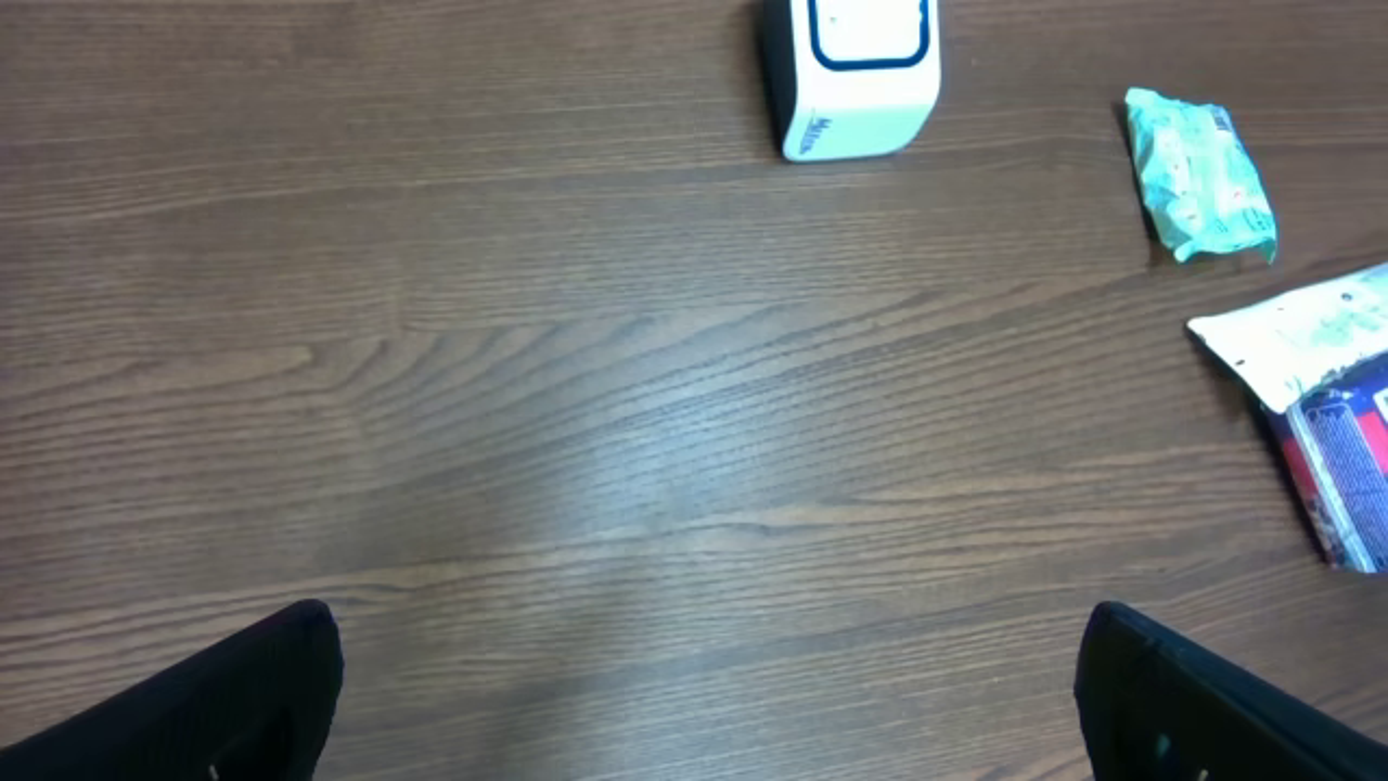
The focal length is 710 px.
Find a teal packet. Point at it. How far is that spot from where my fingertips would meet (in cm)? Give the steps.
Where the fingertips would meet: pixel (691, 642), depth ≈ 9.5 cm
Teal packet: pixel (1198, 174), depth ≈ 46.7 cm
Ahead = object depth − fingertip depth = 46.7 − 9.5 = 37.2 cm
Right of the fingertips ≈ 33.6 cm
Down from the fingertips ≈ -18.0 cm
Straight-line distance = √(ahead² + right² + down²) = √(37.2² + 33.6² + (-18.0)²) = 53.3 cm
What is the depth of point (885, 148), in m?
0.45
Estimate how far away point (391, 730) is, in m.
0.35
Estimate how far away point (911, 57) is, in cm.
39.7
